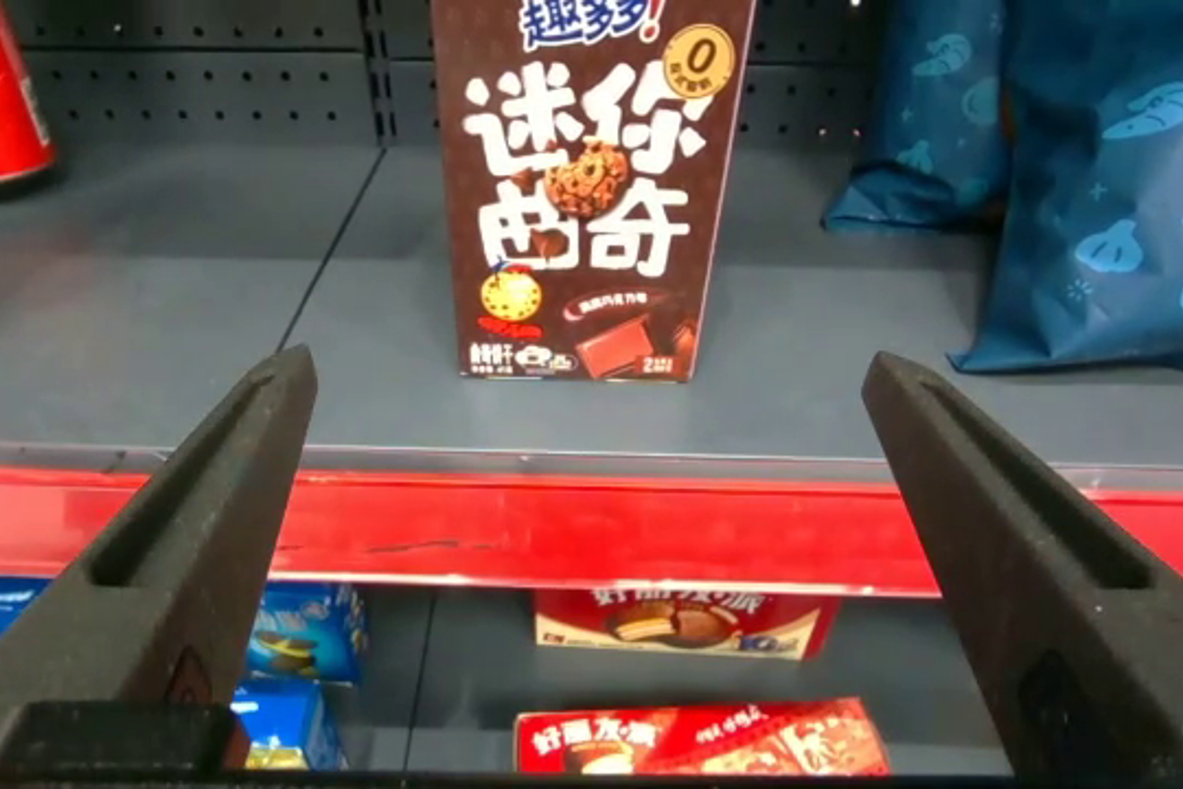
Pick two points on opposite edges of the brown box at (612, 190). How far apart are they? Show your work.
True size ≈ 9.6 cm
Endpoints: (445, 190), (721, 190)
Size in the image = 721 - 445 = 276 px
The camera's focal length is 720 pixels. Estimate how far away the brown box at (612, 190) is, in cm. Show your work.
Distance from the camera = focal length * true size / size in the image = 720 * 9.6 / 276 = 25.0 cm
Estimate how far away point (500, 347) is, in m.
0.29
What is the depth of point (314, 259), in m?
0.36
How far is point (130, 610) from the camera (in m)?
0.07
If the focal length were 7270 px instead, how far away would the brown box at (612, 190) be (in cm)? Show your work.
Distance from the camera = focal length * true size / size in the image = 7270 * 9.6 / 276 = 252.9 cm
